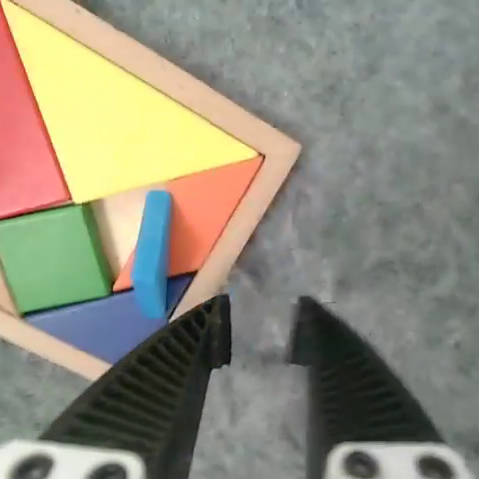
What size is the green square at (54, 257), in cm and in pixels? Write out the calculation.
Real size ≈ 3.6 cm
Endpoints: (4, 269), (101, 247)
Apparent size = √((101 − 4)² + (269 − 247)²) = 99 px
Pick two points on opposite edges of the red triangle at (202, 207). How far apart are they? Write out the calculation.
Real size ≈ 2.5 cm
Endpoints: (166, 187), (227, 222)
Apparent size = √((227 − 166)² + (222 − 187)²) = 70 px
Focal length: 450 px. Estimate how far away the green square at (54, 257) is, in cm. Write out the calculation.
Distance from the camera = focal length × real size / apparent size = 450 × 3.6 / 99 = 16.4 cm
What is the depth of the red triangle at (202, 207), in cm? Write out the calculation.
Distance from the camera = focal length × real size / apparent size = 450 × 2.5 / 70 = 16.1 cm
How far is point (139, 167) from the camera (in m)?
0.159
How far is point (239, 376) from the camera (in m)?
0.194
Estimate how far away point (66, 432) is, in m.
0.078
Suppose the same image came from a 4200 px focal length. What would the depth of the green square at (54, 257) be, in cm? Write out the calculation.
Distance from the camera = focal length × real size / apparent size = 4200 × 3.6 / 99 = 152.7 cm
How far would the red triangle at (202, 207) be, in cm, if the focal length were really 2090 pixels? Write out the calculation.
Distance from the camera = focal length × real size / apparent size = 2090 × 2.5 / 70 = 74.6 cm
